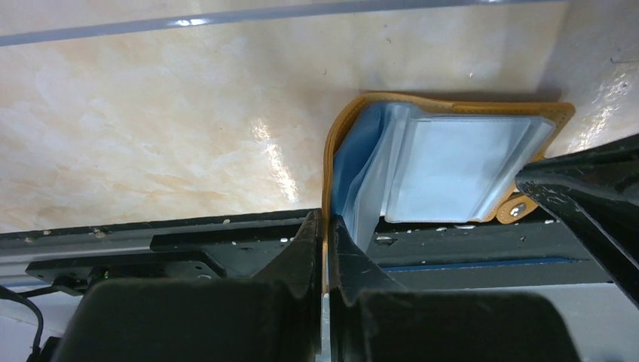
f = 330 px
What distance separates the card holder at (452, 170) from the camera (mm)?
It's 180 millimetres away.

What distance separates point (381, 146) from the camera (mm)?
It's 156 millimetres away.

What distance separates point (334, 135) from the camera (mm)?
It's 144 millimetres away.

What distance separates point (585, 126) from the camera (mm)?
It's 167 millimetres away.

